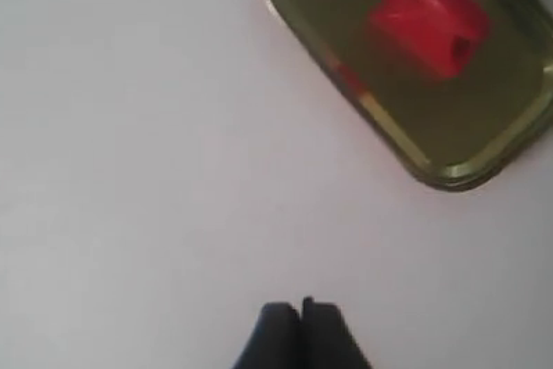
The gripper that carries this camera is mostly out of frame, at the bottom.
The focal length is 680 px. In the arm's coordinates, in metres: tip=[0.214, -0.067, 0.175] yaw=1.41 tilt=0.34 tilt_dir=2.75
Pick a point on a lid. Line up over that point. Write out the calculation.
Lid: pixel (514, 113)
Spot straight below the gripper: (261, 237)
Offset right in the picture ≈ 0.108 m
Offset up in the picture ≈ 0.053 m
Picture right, in the arm's axes = (cos(yaw), sin(yaw)) = (cos(1.41), sin(1.41)) = (0.160, 0.987)
Picture up, in the arm's axes = (-sin(yaw), cos(yaw)) = (-0.987, 0.160)
Move = offset right * picture right + offset up * picture up = 0.108 * (0.160, 0.987) + 0.053 * (-0.987, 0.160) = (-0.035, 0.115) m
Goal = tip + move = (0.214, -0.067) + (-0.035, 0.115) = (0.179, 0.048) m
Distance to move = sqrt((-0.035)^2 + 0.115^2) = 0.120 m
Lined up before moving (within 0.02 m)? 0.120 >= 0.02, so no
